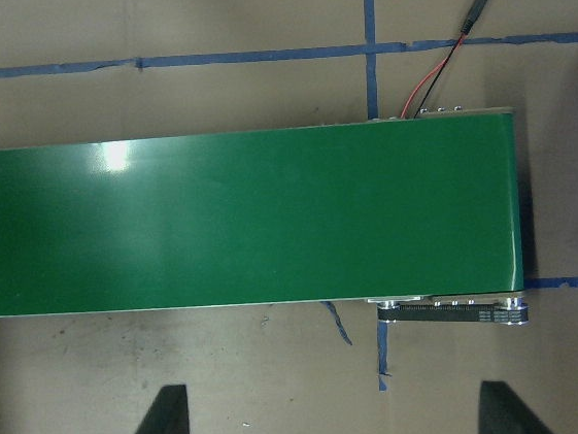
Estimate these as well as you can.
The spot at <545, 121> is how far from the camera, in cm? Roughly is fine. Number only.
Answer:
47
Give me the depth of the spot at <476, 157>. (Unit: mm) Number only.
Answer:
406
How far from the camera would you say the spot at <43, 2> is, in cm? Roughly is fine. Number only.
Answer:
50
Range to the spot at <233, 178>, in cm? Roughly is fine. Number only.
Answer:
42
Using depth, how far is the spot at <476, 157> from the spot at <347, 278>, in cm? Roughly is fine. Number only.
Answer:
15
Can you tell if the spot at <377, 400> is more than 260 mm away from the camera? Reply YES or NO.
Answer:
YES
